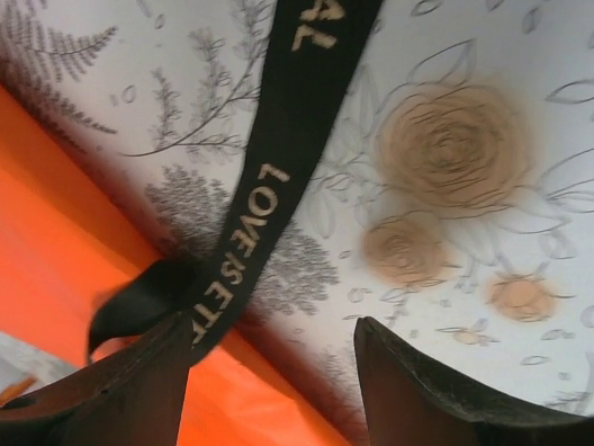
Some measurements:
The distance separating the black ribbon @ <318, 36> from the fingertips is 3.4 in.
